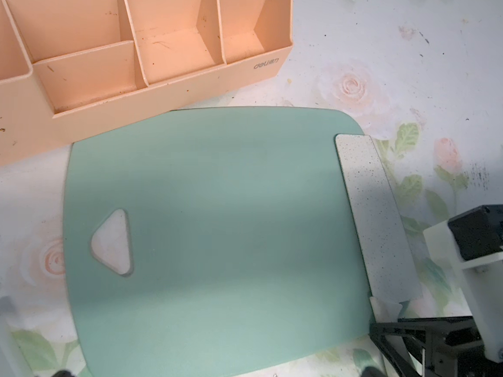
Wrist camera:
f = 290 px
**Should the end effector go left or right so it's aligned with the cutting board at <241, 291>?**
right

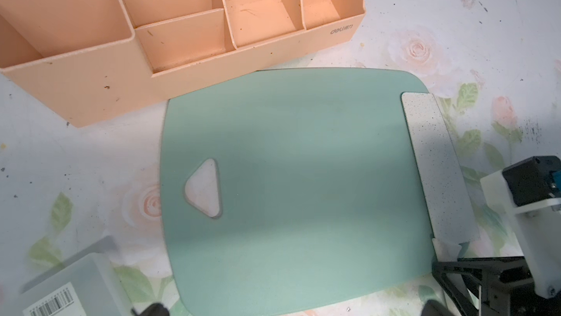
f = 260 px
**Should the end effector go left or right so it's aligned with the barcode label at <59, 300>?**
left

